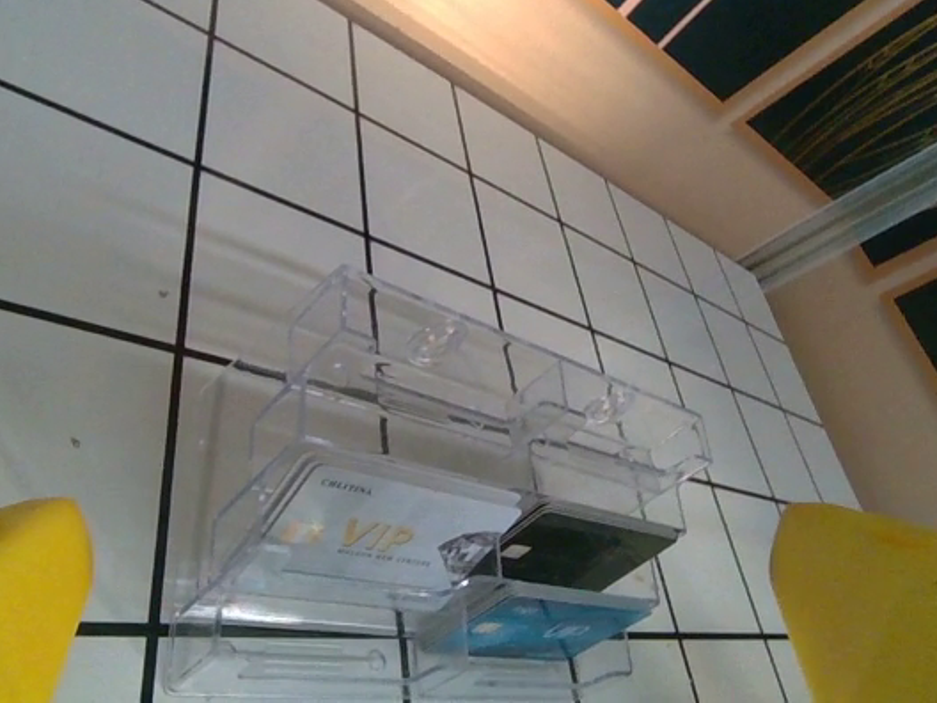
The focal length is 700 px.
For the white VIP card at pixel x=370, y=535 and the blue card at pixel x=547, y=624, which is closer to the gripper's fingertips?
white VIP card
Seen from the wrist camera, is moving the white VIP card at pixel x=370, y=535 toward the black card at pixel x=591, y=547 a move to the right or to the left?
right
